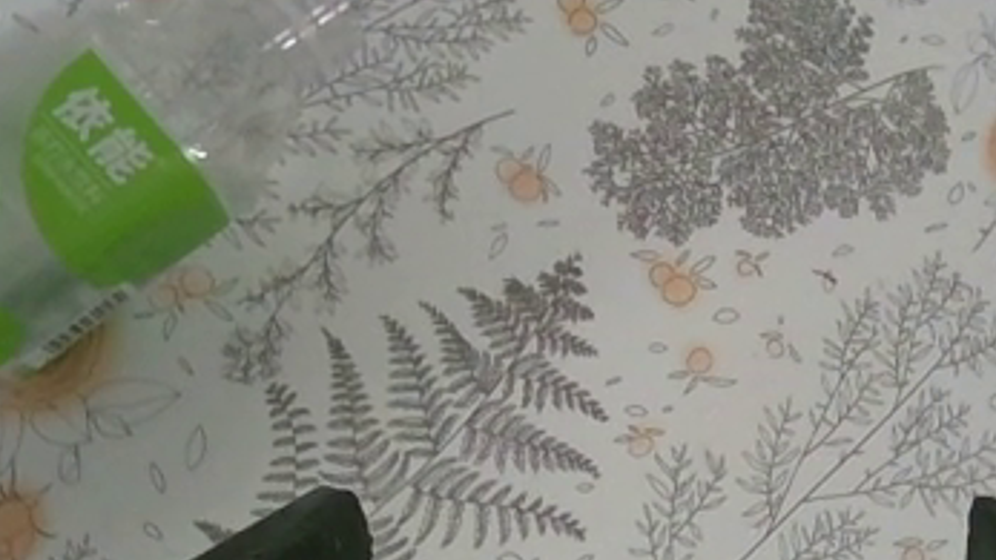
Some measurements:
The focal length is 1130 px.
**What direction, left or right, puts the gripper in line with the green-labelled bottle located at (33, 205)?**
left

**how far till the fingertips are even with the green-labelled bottle located at (33, 205)
(Unit: centimetres) Just the number.**
12.7

